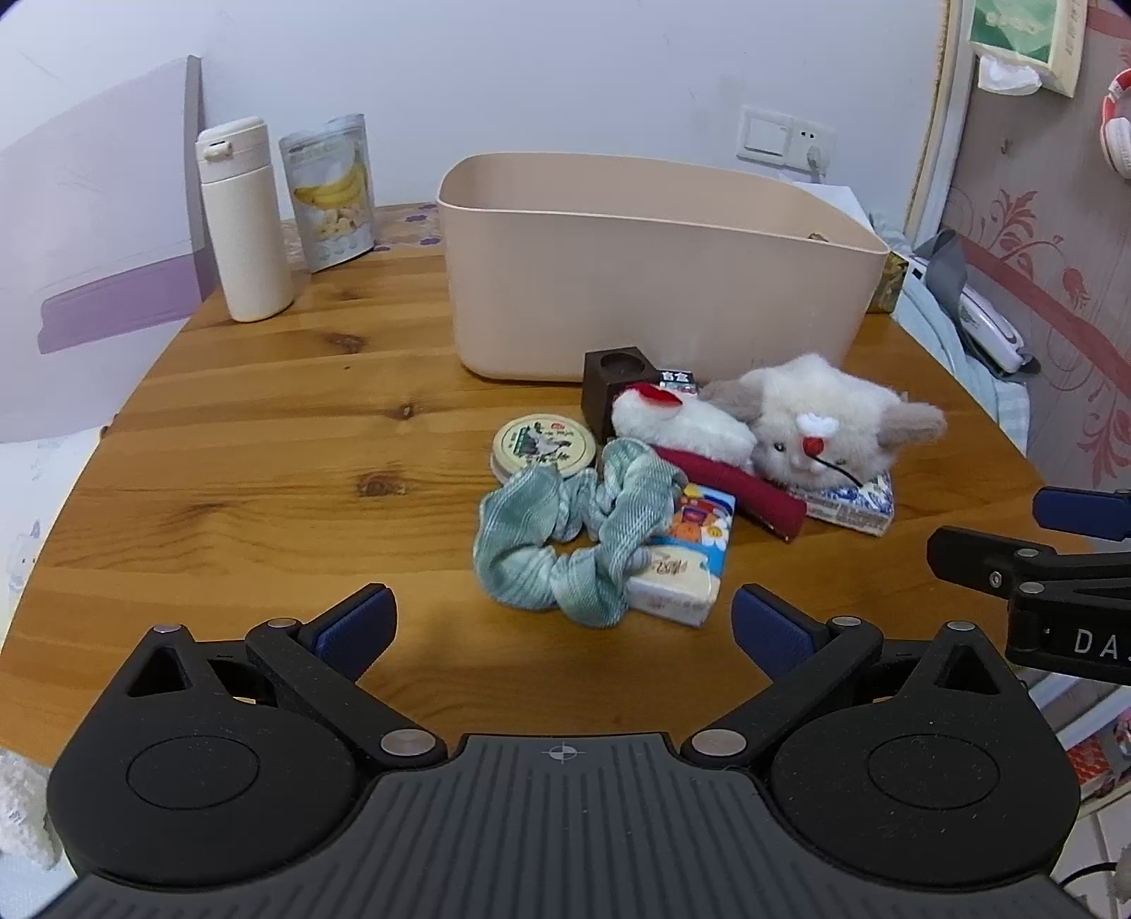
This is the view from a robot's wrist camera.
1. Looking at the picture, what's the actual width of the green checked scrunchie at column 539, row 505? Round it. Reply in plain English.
The green checked scrunchie at column 539, row 505 has a width of 0.07 m.
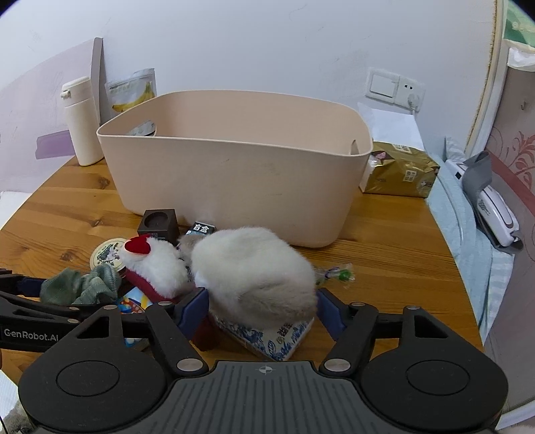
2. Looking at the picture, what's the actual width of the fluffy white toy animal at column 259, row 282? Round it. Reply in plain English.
The fluffy white toy animal at column 259, row 282 has a width of 0.07 m.
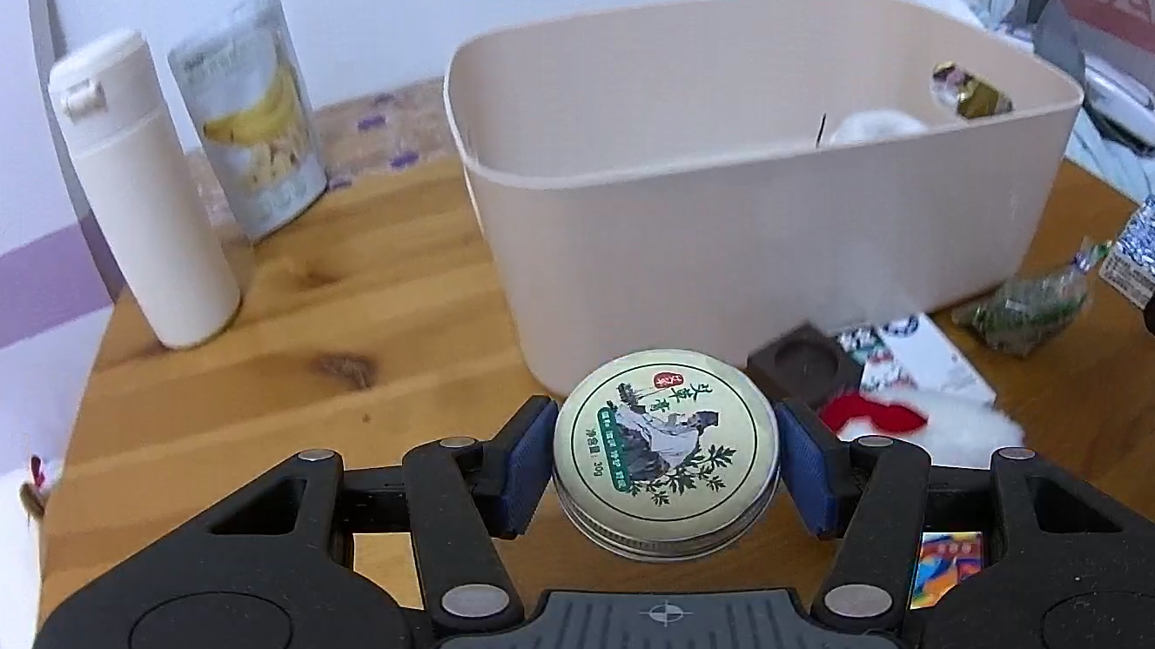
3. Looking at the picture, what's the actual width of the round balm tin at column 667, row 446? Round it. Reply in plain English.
The round balm tin at column 667, row 446 has a width of 0.05 m.
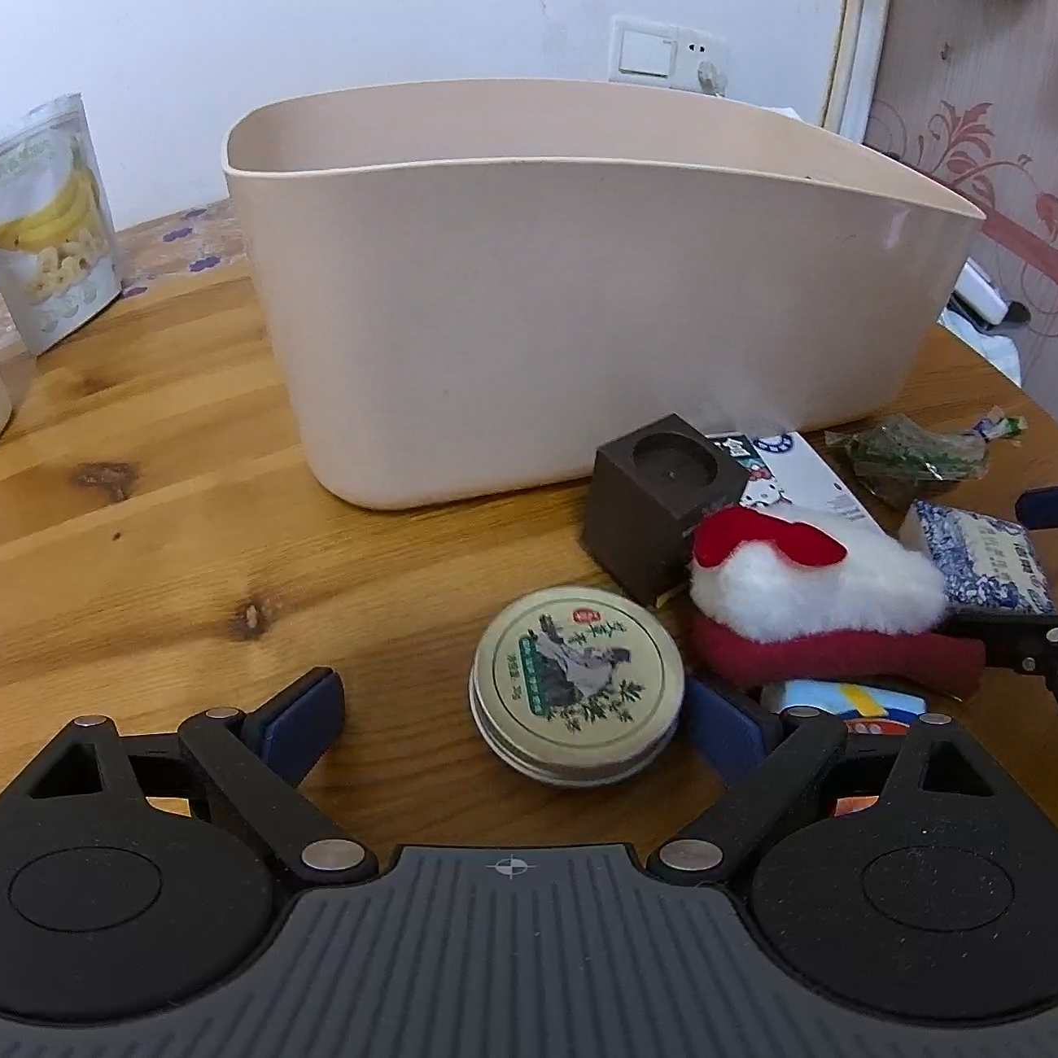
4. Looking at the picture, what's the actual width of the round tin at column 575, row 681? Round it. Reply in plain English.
The round tin at column 575, row 681 has a width of 0.05 m.
